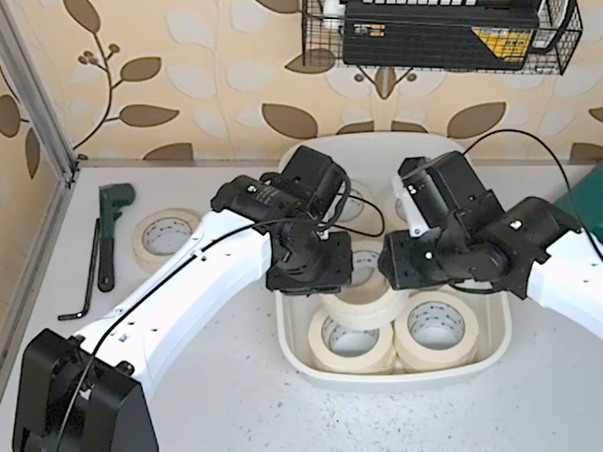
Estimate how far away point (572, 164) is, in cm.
126.7
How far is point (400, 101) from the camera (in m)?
1.16
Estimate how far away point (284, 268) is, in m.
0.71
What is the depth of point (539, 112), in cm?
118.1
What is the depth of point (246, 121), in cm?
120.1
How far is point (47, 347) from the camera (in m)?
0.48
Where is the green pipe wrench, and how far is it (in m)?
(114, 196), 1.168 m
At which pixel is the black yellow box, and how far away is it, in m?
(504, 24), 0.855 m
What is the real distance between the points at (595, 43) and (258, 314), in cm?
69.0
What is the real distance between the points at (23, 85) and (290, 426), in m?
0.71
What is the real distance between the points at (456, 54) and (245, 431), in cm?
58.6
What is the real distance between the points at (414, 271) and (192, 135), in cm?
63.0
